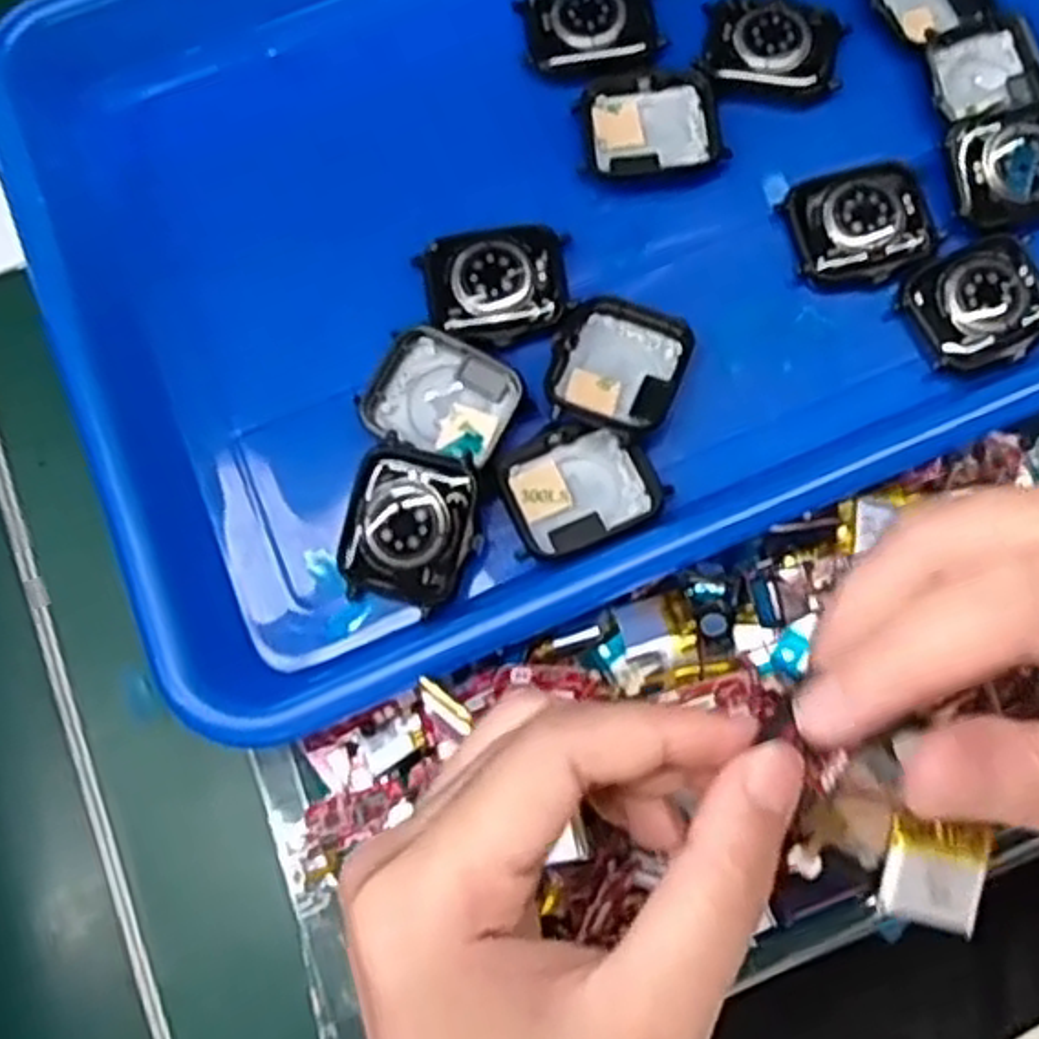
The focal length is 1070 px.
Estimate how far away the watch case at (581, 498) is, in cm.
30.7
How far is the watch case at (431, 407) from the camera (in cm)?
31.5
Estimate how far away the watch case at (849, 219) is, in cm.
32.9
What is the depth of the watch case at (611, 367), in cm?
31.5
